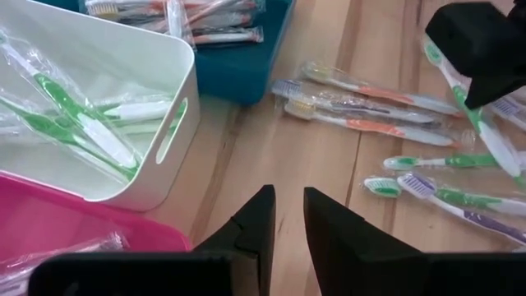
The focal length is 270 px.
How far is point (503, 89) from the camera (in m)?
0.239
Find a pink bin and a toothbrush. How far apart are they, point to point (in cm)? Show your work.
Pink bin: pixel (50, 221), depth ≈ 22.5 cm
Toothbrush: pixel (324, 74), depth ≈ 30.1 cm
Difference in the image plane ≈ 29.0 cm
Depth difference = 30.1 − 22.5 = 7.6 cm
Distance = √(difference in the image plane² + depth difference²) = √(29.0² + 7.6²) = 30.0 cm
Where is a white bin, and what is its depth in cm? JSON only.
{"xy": [85, 42], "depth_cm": 23.5}
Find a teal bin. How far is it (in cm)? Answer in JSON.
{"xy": [234, 68], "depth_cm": 23.3}
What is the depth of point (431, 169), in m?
0.264
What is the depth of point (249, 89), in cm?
25.9
